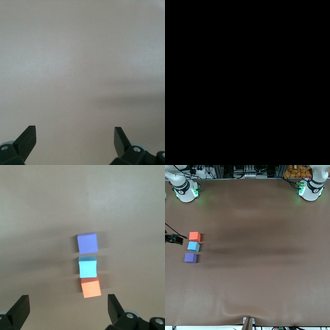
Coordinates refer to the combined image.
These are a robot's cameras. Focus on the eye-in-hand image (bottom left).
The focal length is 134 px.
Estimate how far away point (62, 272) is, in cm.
52.1
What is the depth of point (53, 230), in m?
0.478
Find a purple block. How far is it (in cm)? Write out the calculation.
Position in the image: (87, 242)
Edges: (86, 233), (88, 253)
Size in pixels = sqrt((88 - 86)^2 + (253 - 233)^2) = 20 px
Real size: about 6.5 cm
Distance = focal length * real size / size in pixels = 134 * 6.5 / 20 = 43.5 cm
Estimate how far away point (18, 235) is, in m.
0.485
